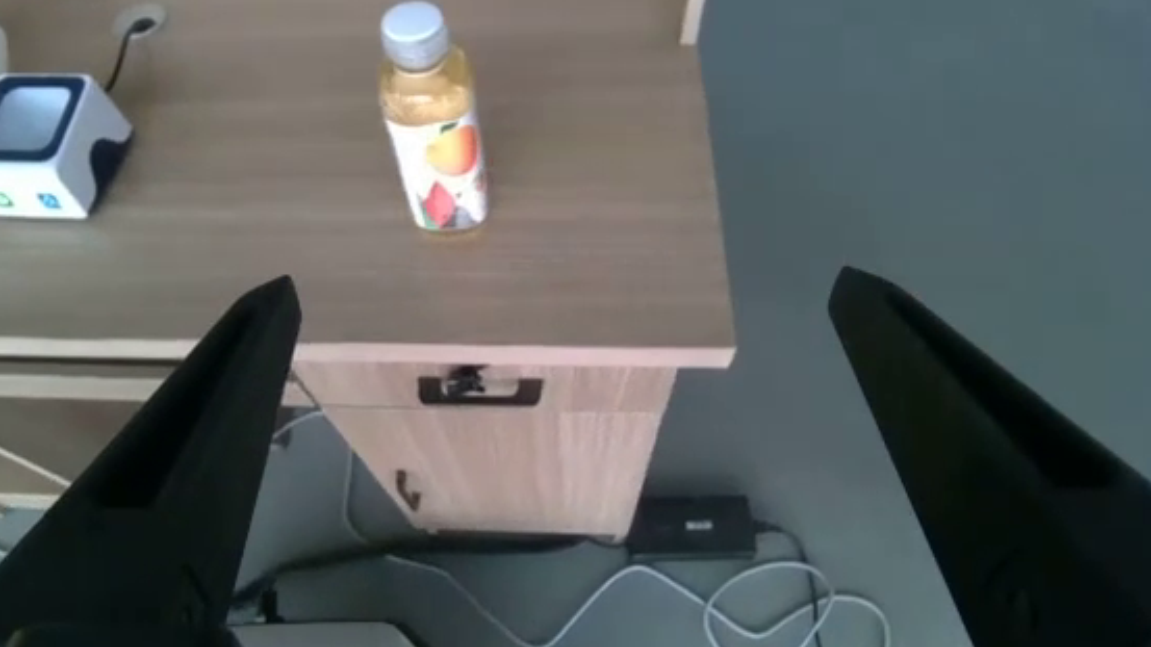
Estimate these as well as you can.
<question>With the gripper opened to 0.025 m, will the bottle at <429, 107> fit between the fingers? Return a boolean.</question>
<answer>false</answer>
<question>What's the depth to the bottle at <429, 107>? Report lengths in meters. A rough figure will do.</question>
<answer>~0.44 m</answer>
